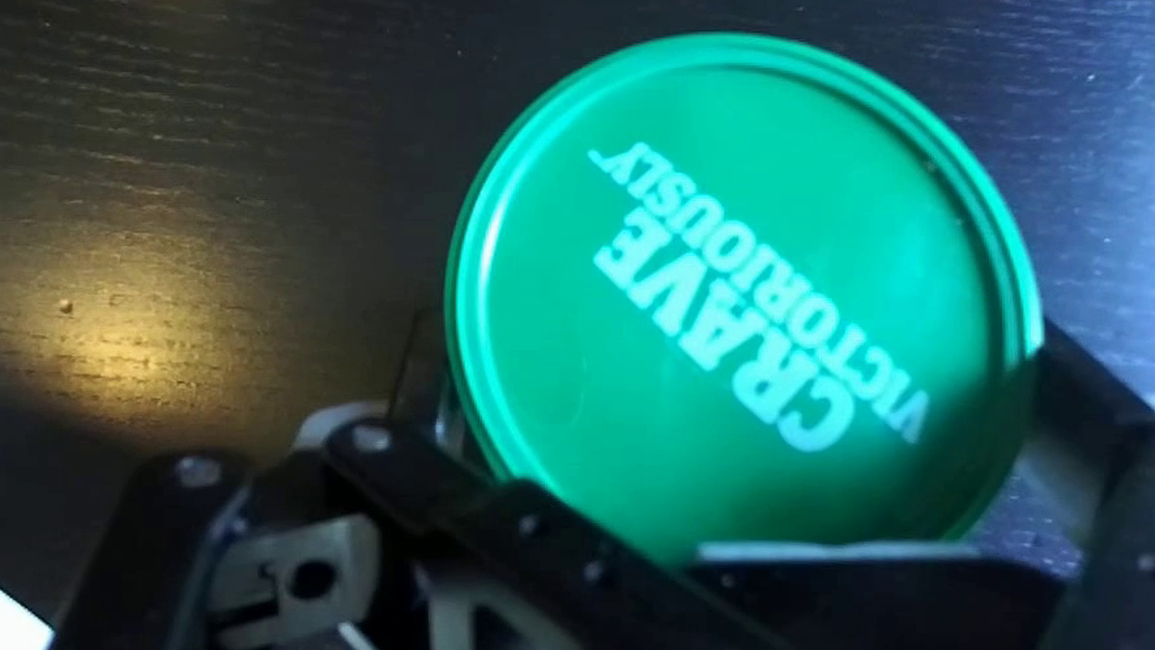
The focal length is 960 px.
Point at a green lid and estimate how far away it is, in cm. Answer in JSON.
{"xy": [745, 331], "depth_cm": 14.2}
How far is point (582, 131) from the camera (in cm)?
15.0
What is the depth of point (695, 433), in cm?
13.8
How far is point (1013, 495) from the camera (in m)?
0.268
